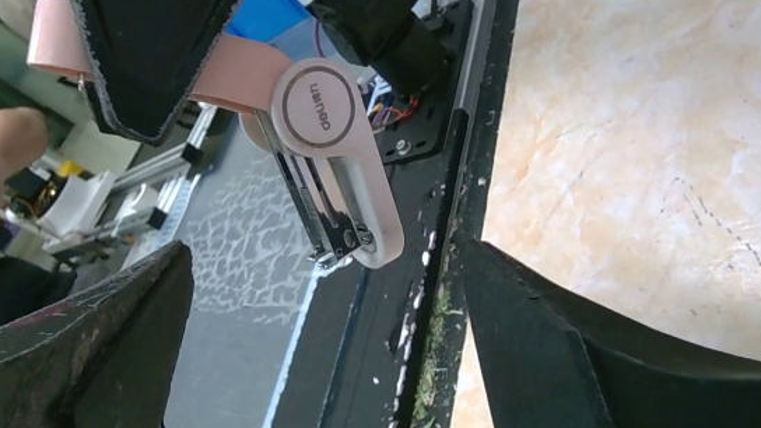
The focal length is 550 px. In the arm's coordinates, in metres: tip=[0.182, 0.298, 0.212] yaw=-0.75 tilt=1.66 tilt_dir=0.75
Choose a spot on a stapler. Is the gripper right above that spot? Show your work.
Stapler: pixel (300, 109)
Where the gripper would land: (331, 251)
Offset right in the image ≈ 0.016 m (as if seen from straight overhead; perspective puts the point's pixel left of the landing spot)
Offset up in the image ≈ 0.019 m
Image right, in the arm's axes = (cos(yaw), sin(yaw)) = (cos(-0.75), sin(-0.75)) = (0.732, -0.682)
Image up, in the arm's axes = (-sin(yaw), cos(yaw)) = (0.682, 0.732)
Move = offset right × image right + offset up × image up = 0.016 × (0.732, -0.682) + 0.019 × (0.682, 0.732) = (0.025, 0.003) m
Target = tip + move = (0.182, 0.298) + (0.025, 0.003) = (0.207, 0.301) m
Length of the move = √(0.025² + 0.003²) = 0.025 m
Lined up (within 0.02 m)? 0.025 ≥ 0.02, so no
